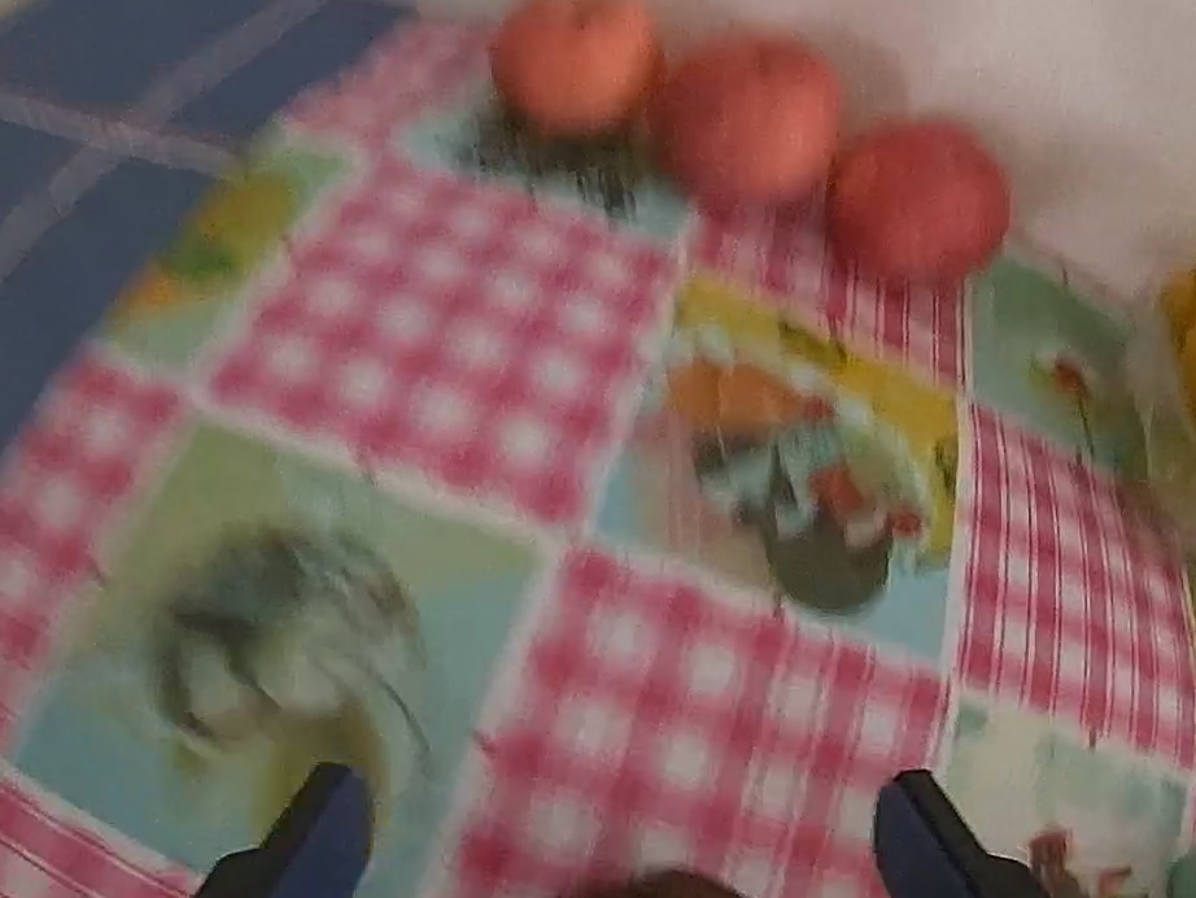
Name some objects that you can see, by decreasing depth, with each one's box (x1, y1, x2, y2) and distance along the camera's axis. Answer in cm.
red apple: [828, 119, 1011, 283], 26.9 cm
red apple: [651, 31, 842, 212], 26.6 cm

